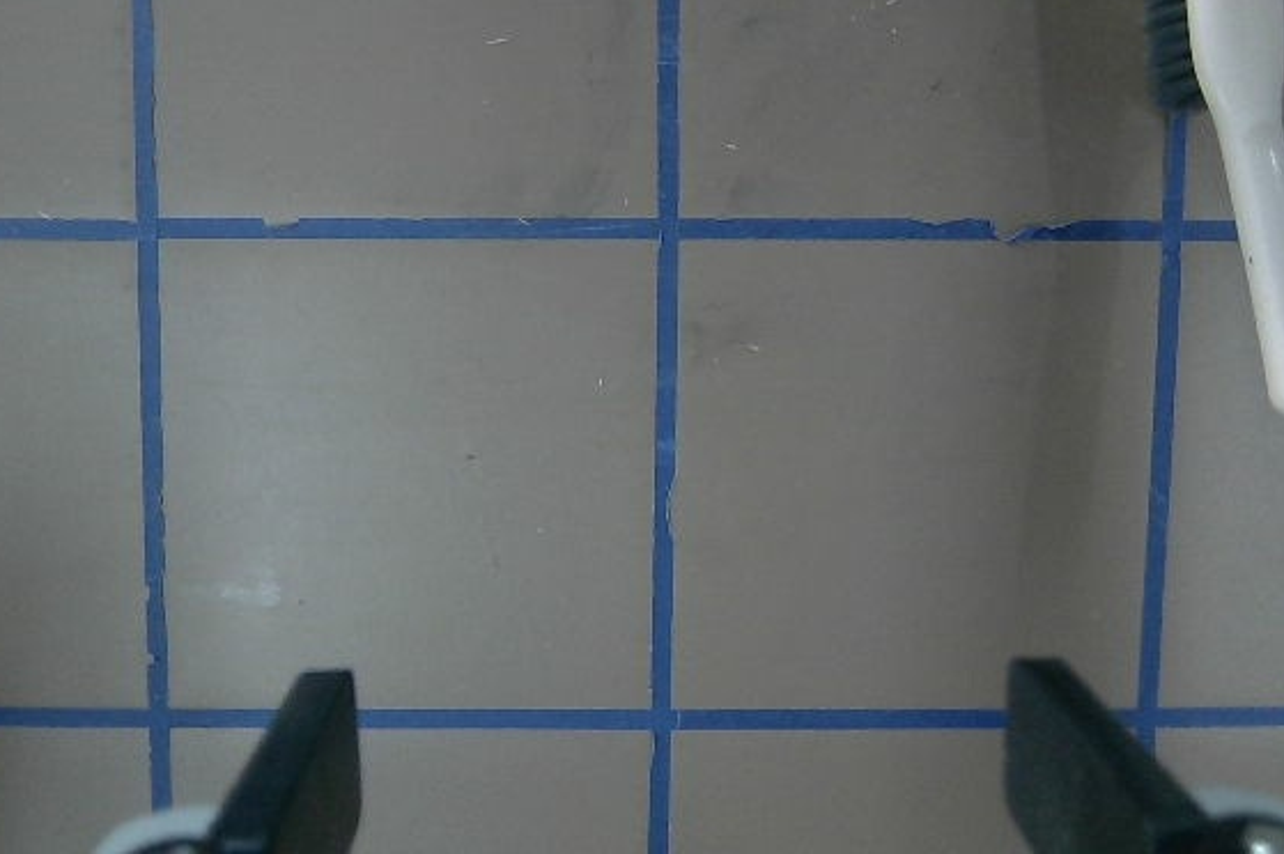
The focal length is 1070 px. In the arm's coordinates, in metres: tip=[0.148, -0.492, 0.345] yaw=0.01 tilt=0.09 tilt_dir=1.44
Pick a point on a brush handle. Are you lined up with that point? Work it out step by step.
Brush handle: at (1259, 166)
Where the gripper would land: (620, 418)
Offset right in the image ≈ 0.264 m
Offset up in the image ≈ 0.107 m
Image right, in the arm's axes = (cos(yaw), sin(yaw)) = (cos(0.01), sin(0.01)) = (1.000, 0.010)
Image up, in the arm's axes = (-sin(yaw), cos(yaw)) = (-0.010, 1.000)
Move = offset right * image right + offset up * image up = 0.264 * (1.000, 0.010) + 0.107 * (-0.010, 1.000) = (0.263, 0.110) m
Goal = tip + move = (0.148, -0.492) + (0.263, 0.110) = (0.411, -0.382) m
Length of the move = sqrt(0.263^2 + 0.110^2) = 0.285 m
Lined up (within 0.02 m)? 0.285 >= 0.02, so no
